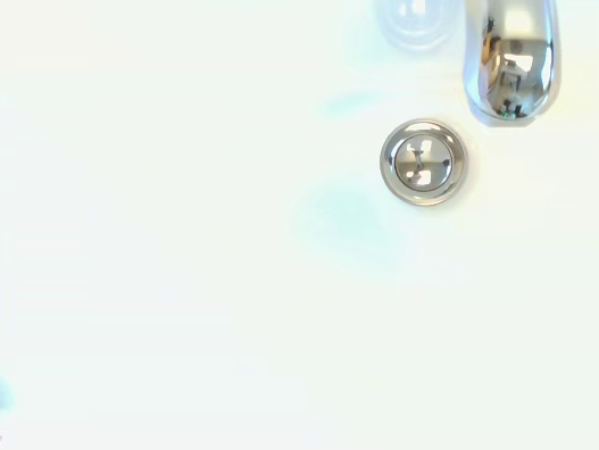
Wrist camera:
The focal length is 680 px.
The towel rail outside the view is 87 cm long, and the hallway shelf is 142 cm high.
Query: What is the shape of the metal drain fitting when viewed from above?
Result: Round
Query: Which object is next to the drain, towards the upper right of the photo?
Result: A shiny metal faucet is next to the drain.
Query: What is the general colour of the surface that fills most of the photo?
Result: White
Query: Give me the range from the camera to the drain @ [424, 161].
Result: Looks like 45.9 cm.
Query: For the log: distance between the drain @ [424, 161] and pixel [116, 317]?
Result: Close to 23.6 cm.
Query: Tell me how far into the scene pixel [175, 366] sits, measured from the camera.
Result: Approximately 46.9 cm.
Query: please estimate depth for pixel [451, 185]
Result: About 45.8 cm from the camera.
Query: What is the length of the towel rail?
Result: The towel rail is 87 cm long.
